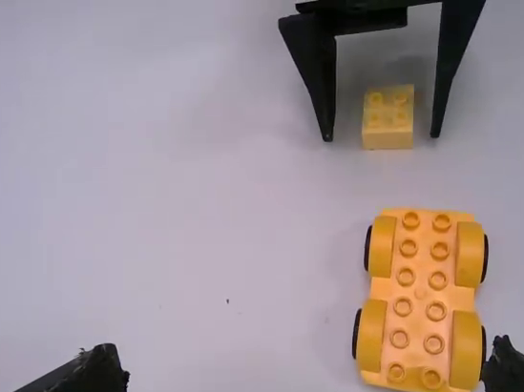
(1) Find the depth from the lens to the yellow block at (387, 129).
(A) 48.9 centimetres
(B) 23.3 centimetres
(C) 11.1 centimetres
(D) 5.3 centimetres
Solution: B
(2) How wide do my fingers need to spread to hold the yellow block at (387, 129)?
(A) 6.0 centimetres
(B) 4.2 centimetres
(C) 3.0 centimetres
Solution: C
